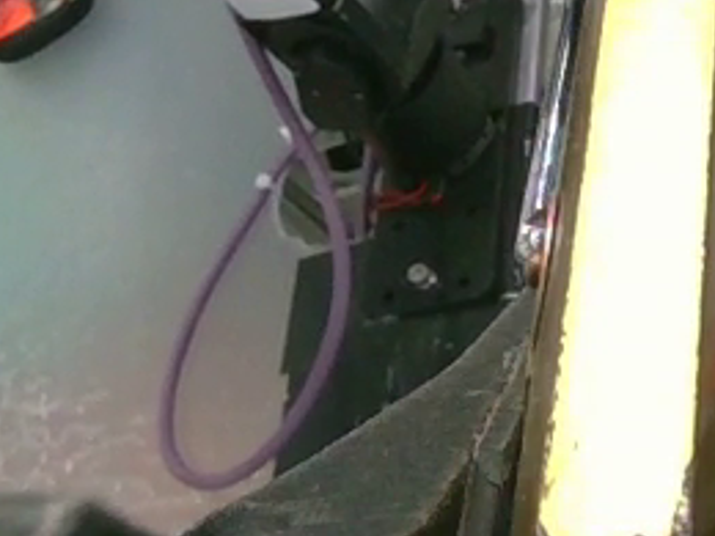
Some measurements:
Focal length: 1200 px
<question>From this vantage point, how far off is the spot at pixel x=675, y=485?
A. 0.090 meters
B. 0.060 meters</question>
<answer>A</answer>
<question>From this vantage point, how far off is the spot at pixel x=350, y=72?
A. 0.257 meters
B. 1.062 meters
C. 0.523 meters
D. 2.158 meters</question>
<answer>C</answer>
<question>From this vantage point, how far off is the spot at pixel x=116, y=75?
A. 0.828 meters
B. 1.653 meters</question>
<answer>A</answer>
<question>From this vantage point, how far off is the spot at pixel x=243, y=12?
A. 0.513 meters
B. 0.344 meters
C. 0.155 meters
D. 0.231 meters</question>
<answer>A</answer>
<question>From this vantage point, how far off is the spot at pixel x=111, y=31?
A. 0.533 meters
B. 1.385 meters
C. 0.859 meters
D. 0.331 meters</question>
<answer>C</answer>
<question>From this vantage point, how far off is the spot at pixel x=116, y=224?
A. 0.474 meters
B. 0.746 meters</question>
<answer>B</answer>
